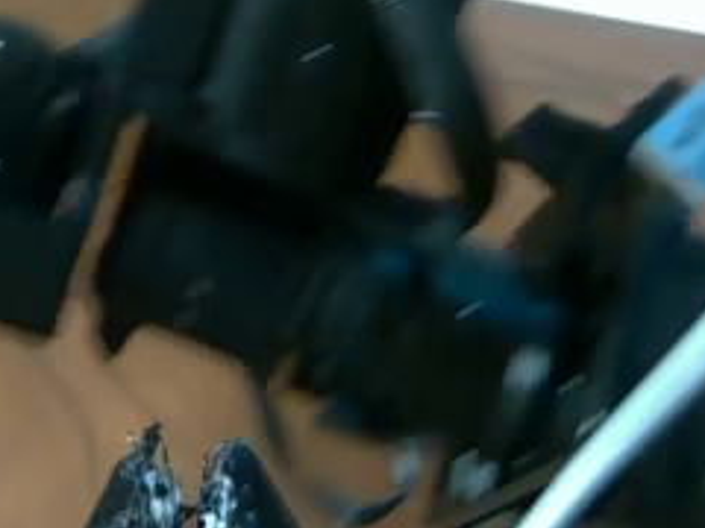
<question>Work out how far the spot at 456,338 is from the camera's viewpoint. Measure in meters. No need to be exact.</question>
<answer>Approximately 0.22 m</answer>
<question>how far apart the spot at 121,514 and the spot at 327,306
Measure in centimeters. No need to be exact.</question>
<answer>Approximately 14 cm</answer>
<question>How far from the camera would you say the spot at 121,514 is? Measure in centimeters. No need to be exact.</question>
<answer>Approximately 8 cm</answer>
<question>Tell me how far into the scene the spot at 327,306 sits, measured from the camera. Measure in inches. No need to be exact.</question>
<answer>Approximately 9 in</answer>
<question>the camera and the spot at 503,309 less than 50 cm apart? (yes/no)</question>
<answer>Yes</answer>
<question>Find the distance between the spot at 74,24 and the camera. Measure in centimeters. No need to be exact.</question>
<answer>Approximately 89 cm</answer>
